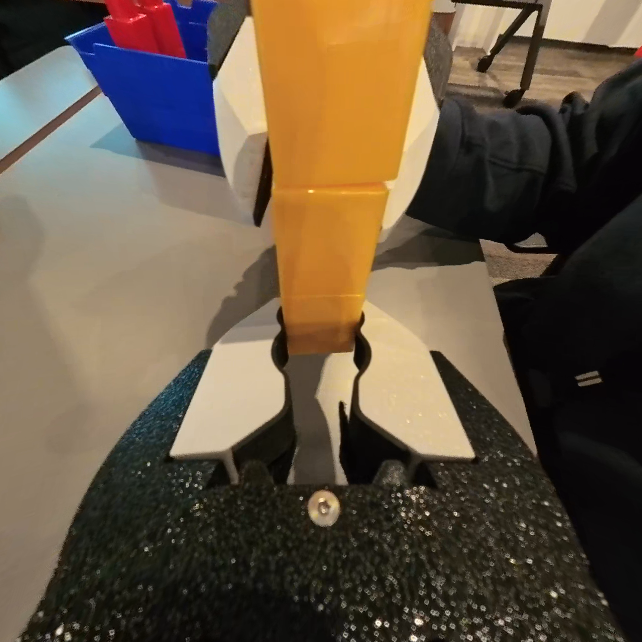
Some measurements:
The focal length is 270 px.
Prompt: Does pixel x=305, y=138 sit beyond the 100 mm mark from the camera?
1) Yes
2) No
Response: 2

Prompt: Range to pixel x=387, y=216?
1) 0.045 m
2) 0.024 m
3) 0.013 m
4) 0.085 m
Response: 4

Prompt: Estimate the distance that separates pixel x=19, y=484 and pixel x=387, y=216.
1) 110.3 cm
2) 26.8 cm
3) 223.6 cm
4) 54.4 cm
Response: 2

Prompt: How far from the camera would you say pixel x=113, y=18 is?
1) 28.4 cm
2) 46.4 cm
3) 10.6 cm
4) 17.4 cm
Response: 1

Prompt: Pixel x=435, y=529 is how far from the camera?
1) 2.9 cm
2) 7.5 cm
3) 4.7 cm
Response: 3

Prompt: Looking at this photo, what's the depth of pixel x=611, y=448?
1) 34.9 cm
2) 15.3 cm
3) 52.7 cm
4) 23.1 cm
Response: 2

